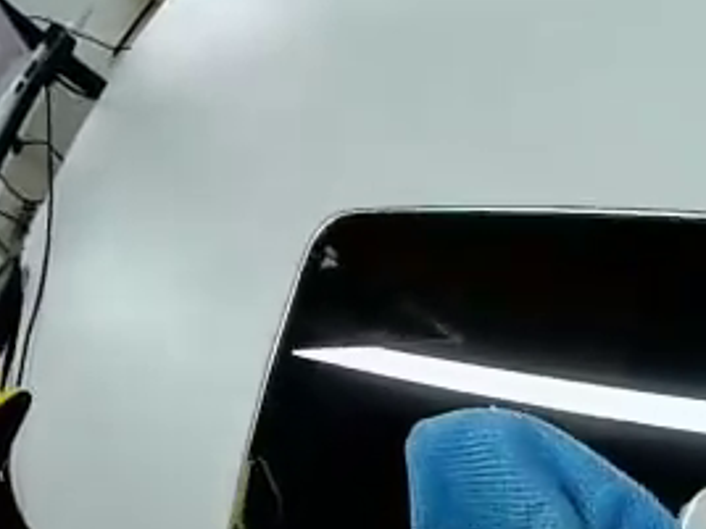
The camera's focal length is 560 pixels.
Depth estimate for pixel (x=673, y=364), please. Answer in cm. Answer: 11.9 cm.
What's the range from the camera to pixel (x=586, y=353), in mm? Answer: 135 mm.
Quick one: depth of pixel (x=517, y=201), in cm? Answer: 17.3 cm.
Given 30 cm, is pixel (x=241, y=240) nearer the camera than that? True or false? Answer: True.
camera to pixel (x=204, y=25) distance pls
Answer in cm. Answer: 47.6 cm.
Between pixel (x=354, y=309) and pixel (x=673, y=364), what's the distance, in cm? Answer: 10.8 cm.
